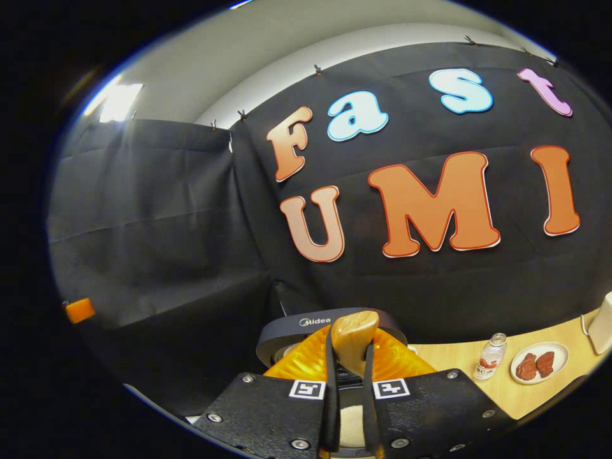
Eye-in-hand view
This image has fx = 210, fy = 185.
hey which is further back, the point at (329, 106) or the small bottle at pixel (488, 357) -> the point at (329, 106)
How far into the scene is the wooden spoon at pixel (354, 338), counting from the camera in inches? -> 4.0 in
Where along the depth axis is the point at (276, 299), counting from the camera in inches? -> 35.2 in
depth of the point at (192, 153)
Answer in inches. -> 31.9 in
